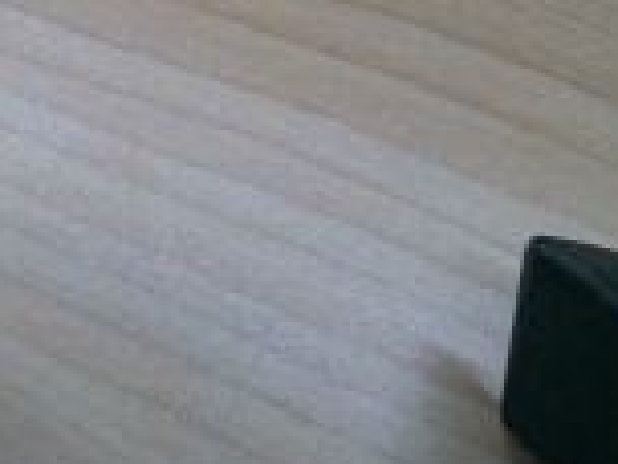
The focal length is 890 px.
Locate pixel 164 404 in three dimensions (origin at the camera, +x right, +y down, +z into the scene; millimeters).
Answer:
(-17, 21, 104)

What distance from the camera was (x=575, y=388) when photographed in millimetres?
87

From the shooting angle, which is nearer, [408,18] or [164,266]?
[164,266]

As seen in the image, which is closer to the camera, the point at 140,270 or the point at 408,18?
the point at 140,270

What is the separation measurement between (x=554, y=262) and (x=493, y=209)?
0.125 ft

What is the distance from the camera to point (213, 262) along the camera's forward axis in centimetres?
11.4

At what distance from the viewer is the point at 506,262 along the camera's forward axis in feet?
0.404

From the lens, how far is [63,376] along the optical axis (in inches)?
4.05

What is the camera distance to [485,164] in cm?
13.0

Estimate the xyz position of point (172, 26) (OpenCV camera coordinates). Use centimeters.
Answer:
(-2.0, -3.1, 13.2)

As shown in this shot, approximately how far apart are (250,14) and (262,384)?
0.192 ft

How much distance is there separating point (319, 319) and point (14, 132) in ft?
0.159

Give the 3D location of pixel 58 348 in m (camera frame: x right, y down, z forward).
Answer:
(-0.030, 0.014, 0.105)

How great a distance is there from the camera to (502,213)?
12.7cm

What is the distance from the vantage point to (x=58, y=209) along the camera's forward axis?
4.46 inches

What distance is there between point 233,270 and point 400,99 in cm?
3.8

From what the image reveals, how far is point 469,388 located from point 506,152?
36mm

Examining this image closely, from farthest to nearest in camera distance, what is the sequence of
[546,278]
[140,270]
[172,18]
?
[172,18], [140,270], [546,278]

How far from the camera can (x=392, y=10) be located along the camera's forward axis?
14.1cm

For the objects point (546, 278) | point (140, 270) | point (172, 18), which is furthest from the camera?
point (172, 18)

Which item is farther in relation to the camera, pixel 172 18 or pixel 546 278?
pixel 172 18

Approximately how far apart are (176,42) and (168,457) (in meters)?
0.062

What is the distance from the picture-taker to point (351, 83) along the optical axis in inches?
5.23
